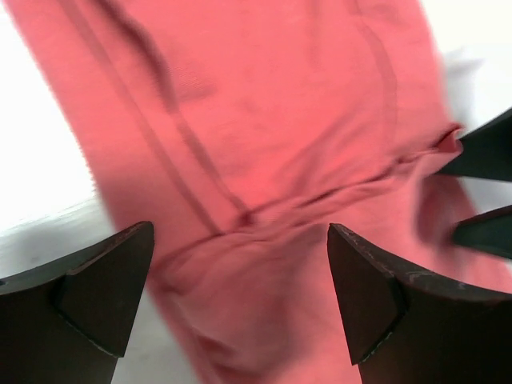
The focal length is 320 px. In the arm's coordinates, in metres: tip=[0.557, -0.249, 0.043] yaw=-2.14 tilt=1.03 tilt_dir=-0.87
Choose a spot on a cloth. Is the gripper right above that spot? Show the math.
Cloth: at (246, 124)
Going straight down, the gripper lands at: (225, 229)
Gap right in the image: about 0.010 m
Gap up in the image: about 0.057 m
Image right, in the arm's axes = (cos(yaw), sin(yaw)) = (cos(-2.14), sin(-2.14)) = (-0.539, -0.842)
Image up, in the arm's axes = (-sin(yaw), cos(yaw)) = (0.842, -0.539)
Move = gap right * image right + gap up * image up = 0.010 * (-0.539, -0.842) + 0.057 * (0.842, -0.539) = (0.043, -0.039) m
Target = tip + move = (0.557, -0.249) + (0.043, -0.039) = (0.600, -0.288) m
Length of the move = sqrt(0.043^2 + (-0.039)^2) = 0.058 m
Lined up (within 0.02 m)? 0.058 >= 0.02, so no
